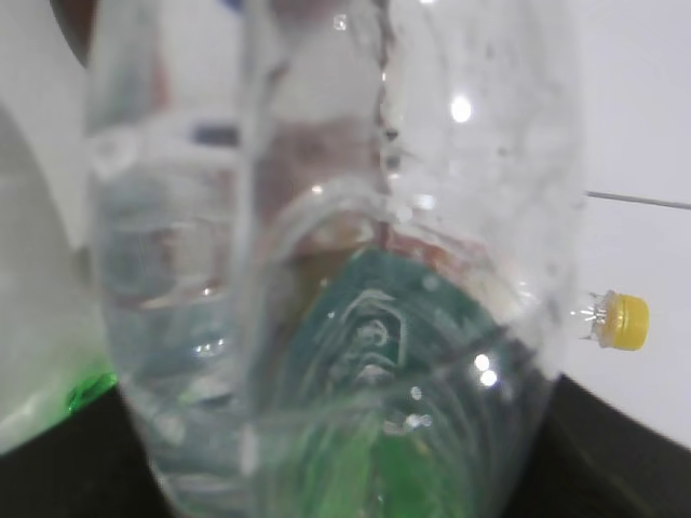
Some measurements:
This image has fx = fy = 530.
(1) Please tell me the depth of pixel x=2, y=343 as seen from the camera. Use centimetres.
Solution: 16.0
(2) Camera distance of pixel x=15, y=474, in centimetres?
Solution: 6.3
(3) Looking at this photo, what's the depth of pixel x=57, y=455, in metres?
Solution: 0.067
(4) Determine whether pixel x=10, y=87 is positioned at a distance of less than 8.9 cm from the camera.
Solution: No.
